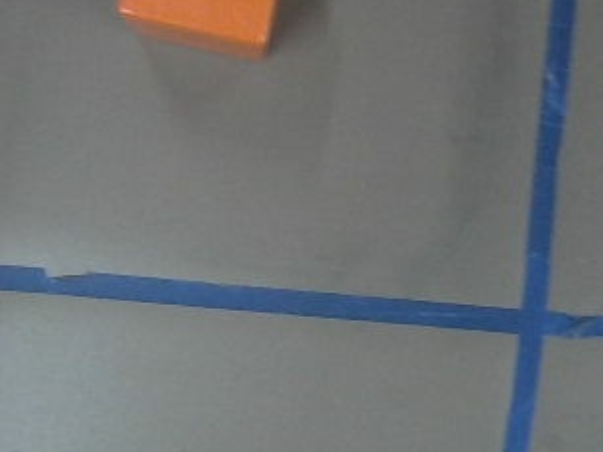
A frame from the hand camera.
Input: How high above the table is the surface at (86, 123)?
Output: approximately 0.0 inches
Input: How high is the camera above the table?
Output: approximately 13.7 inches
